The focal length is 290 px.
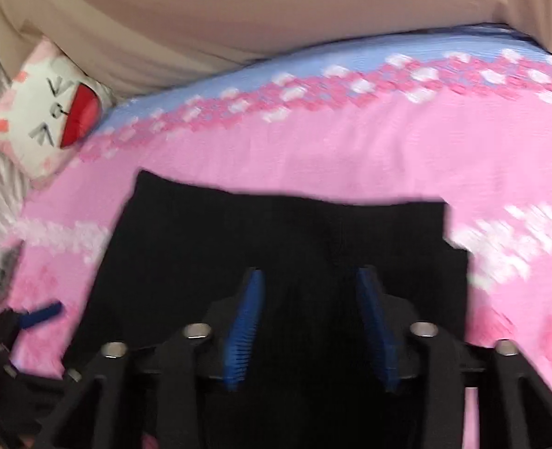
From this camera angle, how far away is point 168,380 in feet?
0.20

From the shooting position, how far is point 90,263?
13.08 inches

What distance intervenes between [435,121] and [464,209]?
0.12 m

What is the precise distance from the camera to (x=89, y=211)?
1.353 feet

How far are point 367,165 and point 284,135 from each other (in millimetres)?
118

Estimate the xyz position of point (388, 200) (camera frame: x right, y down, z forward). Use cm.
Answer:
(9.2, -1.9, 22.5)

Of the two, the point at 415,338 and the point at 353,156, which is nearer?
the point at 415,338

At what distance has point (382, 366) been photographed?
0.07 meters

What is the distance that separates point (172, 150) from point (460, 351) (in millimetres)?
432

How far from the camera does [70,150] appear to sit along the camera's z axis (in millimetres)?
631

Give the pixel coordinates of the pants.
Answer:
(263, 227)

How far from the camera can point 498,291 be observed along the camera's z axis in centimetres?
14.8

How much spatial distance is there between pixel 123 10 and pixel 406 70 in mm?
498

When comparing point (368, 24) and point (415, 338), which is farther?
point (368, 24)

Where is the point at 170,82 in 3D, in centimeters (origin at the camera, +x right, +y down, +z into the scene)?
(-24.7, -31.2, 56.5)

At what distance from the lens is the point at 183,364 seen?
0.07m

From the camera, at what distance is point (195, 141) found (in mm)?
401

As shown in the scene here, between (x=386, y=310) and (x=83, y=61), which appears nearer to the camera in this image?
(x=386, y=310)
